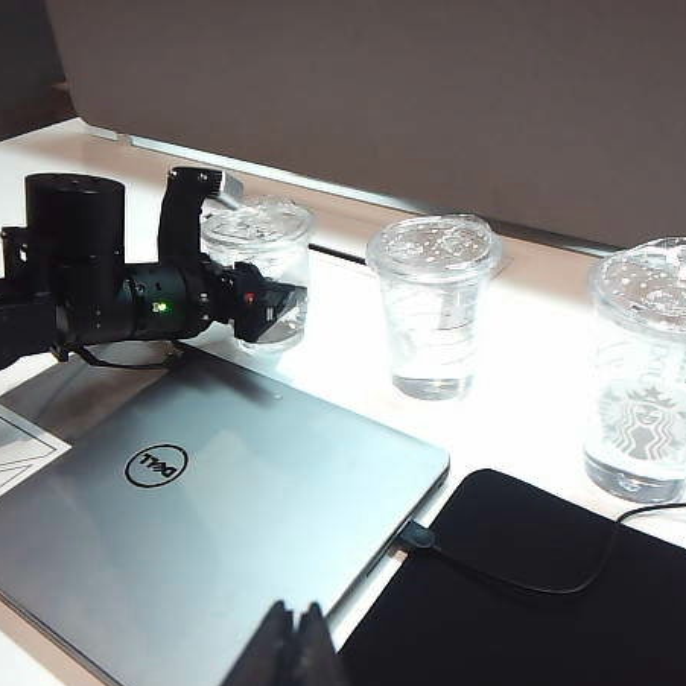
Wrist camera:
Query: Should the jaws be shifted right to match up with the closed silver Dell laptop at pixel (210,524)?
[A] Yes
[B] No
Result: [B] No
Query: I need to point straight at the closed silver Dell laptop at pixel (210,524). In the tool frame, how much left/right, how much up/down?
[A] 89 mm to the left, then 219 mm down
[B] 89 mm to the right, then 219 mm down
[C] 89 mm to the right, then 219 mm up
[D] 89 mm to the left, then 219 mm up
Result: [A] 89 mm to the left, then 219 mm down
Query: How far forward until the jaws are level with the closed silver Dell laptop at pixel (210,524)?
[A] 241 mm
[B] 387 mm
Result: [A] 241 mm
